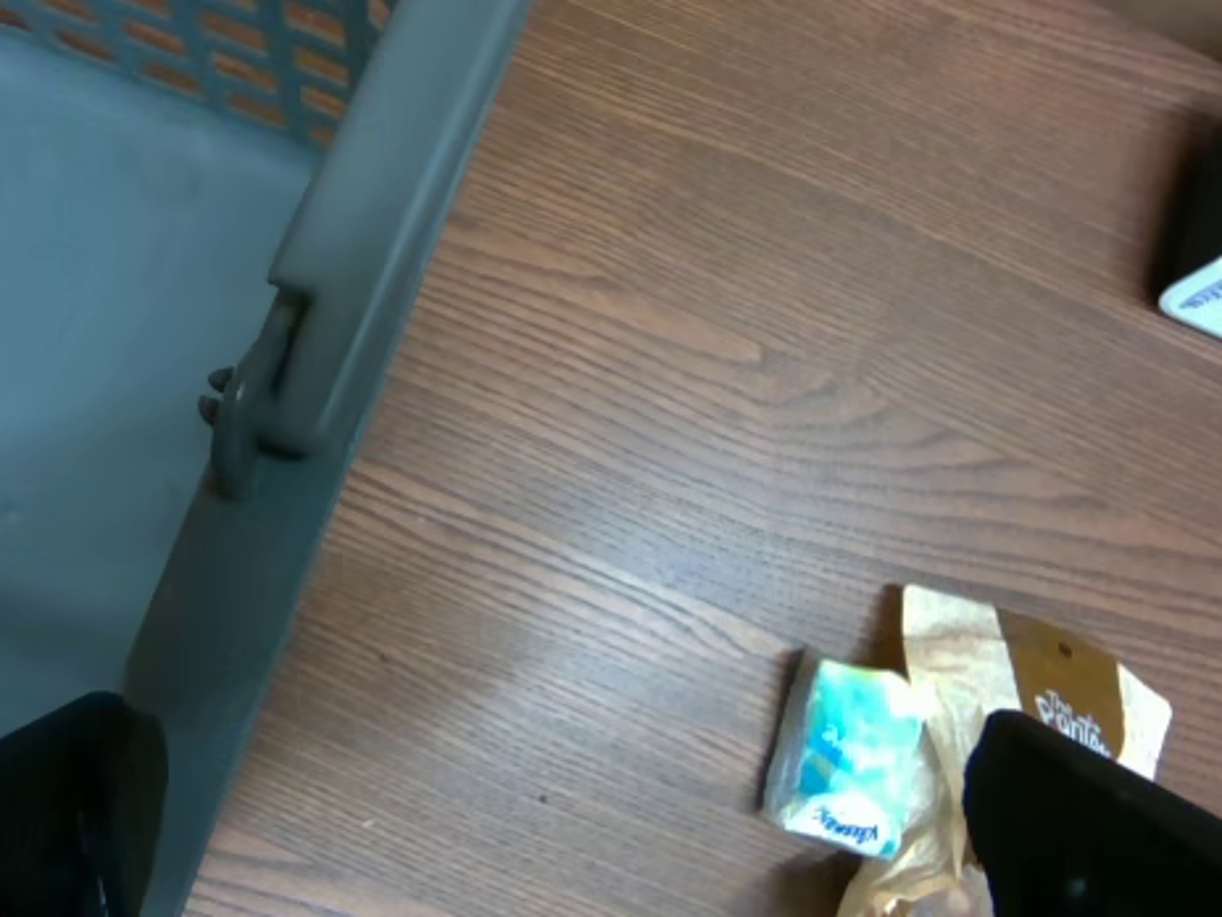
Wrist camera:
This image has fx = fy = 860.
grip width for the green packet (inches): 2
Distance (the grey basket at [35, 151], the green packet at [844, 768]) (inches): 17
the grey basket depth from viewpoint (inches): 15
